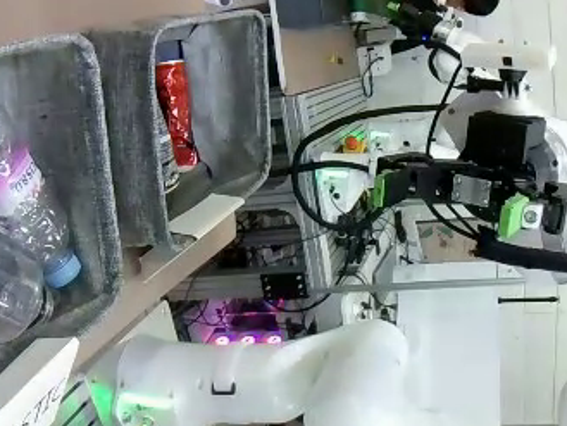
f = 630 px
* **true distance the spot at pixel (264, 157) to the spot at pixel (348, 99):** 1.7 m
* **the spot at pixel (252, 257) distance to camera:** 2.1 m
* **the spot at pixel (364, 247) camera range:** 2.2 m
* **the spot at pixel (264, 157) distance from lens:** 0.8 m
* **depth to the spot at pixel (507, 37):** 3.6 m
